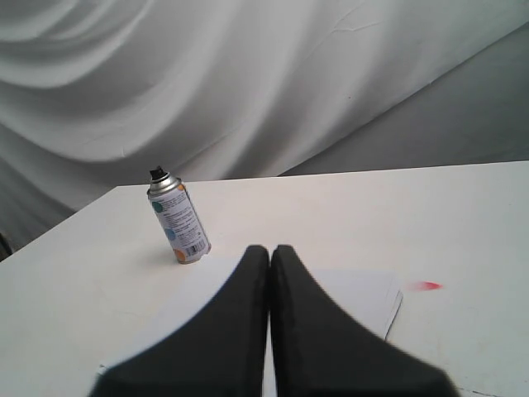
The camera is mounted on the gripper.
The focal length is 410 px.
> how far away is the paper near (363, 297) from the camera in this shot
[centimeters]
roughly 45.8 cm
> Before I do anything, I need to know how wide the can near (179, 221) is. [centimeters]
roughly 5.8 cm
> Depth to the can near (179, 221), please. [centimeters]
roughly 64.1 cm
> What's the biggest dimension of the can near (179, 221)? [centimeters]
roughly 16.2 cm
